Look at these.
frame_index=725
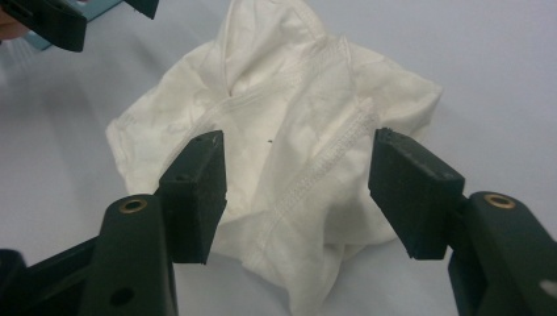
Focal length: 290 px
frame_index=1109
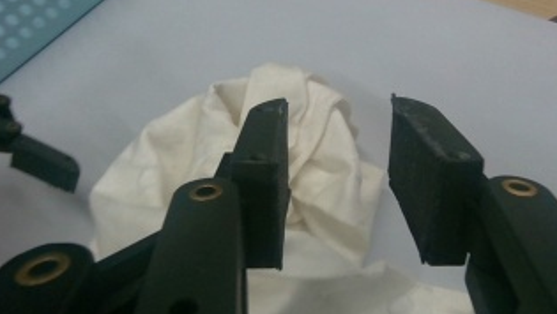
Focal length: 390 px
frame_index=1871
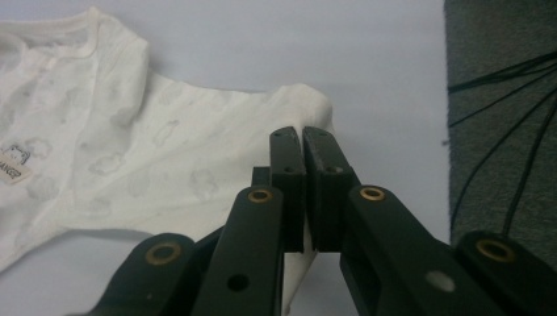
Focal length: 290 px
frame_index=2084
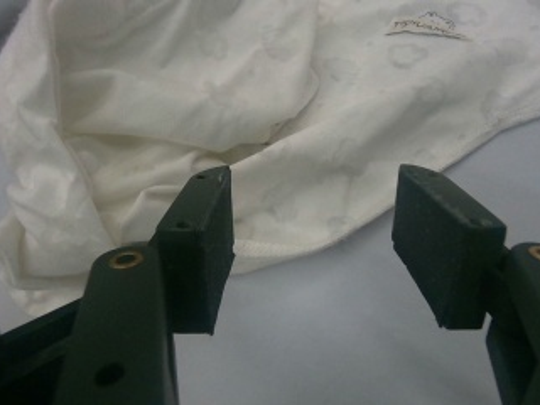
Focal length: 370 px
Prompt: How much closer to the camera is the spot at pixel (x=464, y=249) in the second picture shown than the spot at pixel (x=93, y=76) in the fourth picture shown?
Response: 5.5 cm

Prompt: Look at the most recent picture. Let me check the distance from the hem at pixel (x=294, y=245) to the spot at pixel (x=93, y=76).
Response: 10.0 cm

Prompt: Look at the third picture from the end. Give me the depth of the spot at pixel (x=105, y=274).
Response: 6.6 cm

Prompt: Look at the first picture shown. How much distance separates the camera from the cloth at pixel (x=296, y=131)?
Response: 12.9 cm

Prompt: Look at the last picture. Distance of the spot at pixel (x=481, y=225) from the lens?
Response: 7.1 cm

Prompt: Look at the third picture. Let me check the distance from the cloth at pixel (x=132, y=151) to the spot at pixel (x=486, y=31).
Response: 127.5 cm

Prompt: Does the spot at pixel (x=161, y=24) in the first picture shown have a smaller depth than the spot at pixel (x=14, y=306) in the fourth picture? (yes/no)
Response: no

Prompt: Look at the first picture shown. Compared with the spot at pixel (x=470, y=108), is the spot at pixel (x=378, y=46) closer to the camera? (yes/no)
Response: no

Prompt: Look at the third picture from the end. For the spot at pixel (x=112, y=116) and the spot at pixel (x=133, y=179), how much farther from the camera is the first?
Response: 11.6 cm

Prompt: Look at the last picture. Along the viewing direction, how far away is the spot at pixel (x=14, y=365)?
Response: 6.3 cm

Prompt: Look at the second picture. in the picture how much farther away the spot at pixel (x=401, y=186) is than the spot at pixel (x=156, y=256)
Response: 3.6 cm

